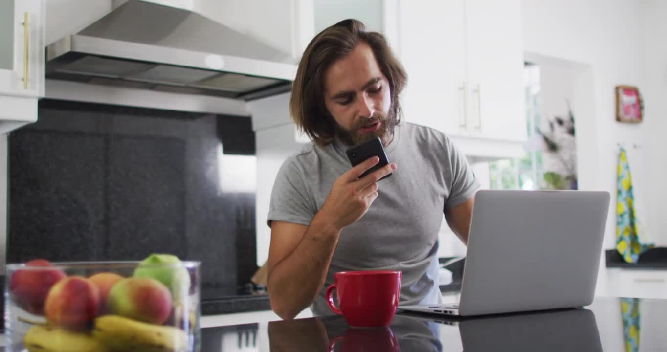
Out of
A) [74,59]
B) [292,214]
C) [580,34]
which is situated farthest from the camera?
[580,34]

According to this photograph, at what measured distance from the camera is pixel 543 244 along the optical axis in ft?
3.55

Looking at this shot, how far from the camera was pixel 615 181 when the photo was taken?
3.81 meters

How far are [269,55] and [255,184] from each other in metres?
0.55

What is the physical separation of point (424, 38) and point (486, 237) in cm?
179

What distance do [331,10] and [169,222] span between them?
3.11ft

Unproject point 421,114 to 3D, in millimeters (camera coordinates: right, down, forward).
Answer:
(345, -241, 2635)

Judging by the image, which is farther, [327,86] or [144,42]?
[144,42]

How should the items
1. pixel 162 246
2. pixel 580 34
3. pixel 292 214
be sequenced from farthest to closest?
pixel 580 34
pixel 162 246
pixel 292 214

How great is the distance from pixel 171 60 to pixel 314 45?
0.52 metres

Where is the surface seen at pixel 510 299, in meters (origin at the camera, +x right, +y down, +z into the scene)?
(0.29, 0.20, 1.08)

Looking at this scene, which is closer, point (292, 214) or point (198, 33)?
point (292, 214)

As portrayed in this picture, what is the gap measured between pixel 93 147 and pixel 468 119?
148cm

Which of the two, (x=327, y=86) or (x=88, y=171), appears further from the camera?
(x=88, y=171)

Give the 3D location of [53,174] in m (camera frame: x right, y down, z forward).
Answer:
(-0.88, 0.00, 2.12)

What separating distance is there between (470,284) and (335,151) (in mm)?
659

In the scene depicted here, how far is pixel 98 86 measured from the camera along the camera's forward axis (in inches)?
87.4

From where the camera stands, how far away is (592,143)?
12.4ft

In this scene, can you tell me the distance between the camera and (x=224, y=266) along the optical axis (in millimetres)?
2459

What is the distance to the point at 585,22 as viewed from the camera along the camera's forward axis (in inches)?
148

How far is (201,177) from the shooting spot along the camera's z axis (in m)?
2.43

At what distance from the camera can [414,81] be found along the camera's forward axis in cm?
262

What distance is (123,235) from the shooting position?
224 centimetres
